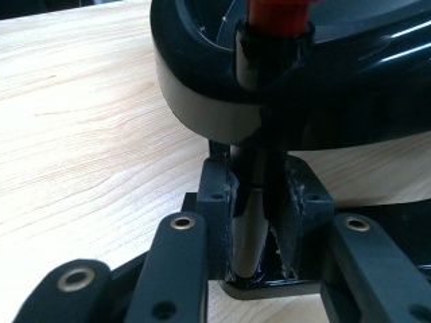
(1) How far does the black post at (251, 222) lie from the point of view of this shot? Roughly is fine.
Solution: about 9cm
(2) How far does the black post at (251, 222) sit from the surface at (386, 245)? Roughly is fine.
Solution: about 4cm
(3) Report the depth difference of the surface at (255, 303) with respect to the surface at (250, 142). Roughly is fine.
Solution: about 5cm
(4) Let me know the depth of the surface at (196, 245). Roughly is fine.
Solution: about 6cm
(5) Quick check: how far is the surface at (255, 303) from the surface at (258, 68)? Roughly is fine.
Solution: about 10cm
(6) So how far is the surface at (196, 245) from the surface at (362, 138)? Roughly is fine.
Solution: about 4cm
